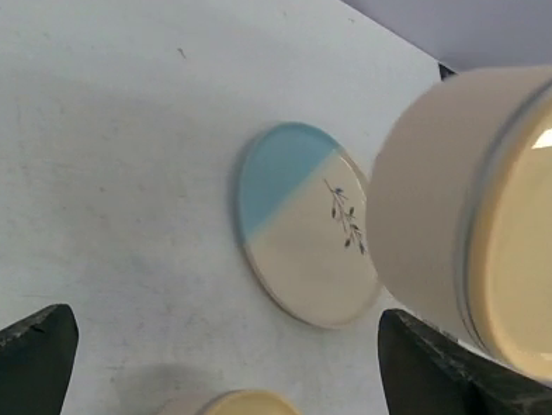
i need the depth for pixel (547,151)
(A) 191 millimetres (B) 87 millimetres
A
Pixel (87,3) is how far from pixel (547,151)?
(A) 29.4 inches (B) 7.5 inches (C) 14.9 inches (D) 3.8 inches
C
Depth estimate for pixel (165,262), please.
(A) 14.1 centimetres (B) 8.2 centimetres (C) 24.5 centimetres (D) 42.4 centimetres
D
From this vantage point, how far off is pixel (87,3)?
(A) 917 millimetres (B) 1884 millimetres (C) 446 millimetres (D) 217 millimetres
C
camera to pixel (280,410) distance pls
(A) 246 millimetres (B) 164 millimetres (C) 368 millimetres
C
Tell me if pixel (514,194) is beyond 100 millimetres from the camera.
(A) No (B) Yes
B
